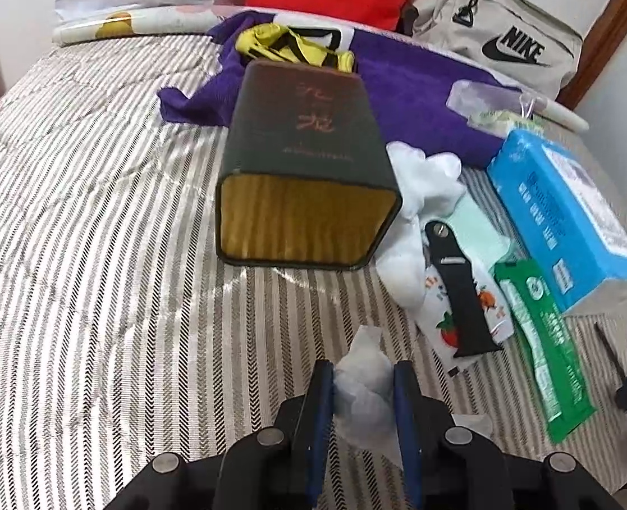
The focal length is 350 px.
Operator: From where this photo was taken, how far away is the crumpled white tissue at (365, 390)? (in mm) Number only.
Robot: 102
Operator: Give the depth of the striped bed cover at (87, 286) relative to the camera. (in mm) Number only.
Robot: 151
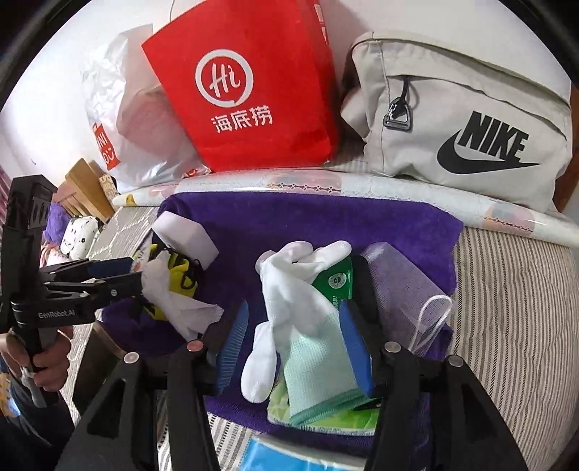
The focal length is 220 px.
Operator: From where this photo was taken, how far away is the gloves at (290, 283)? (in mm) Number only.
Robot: 141
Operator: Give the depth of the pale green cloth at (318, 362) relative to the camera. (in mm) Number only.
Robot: 116
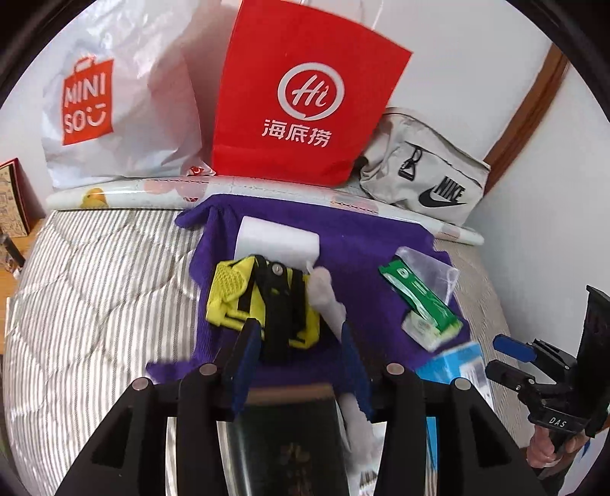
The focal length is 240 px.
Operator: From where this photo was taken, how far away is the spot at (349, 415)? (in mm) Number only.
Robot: 175
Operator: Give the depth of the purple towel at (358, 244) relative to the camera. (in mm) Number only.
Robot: 329
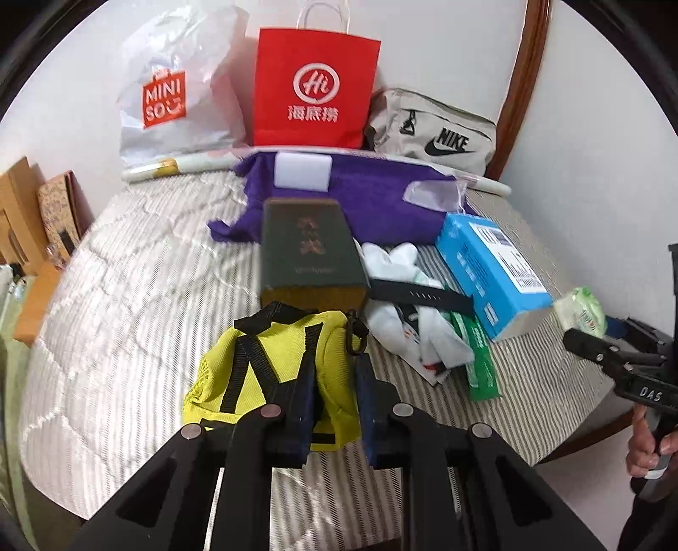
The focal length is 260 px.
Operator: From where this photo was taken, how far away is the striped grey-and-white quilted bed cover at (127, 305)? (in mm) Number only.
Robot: 203
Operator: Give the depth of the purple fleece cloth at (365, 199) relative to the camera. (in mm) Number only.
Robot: 375
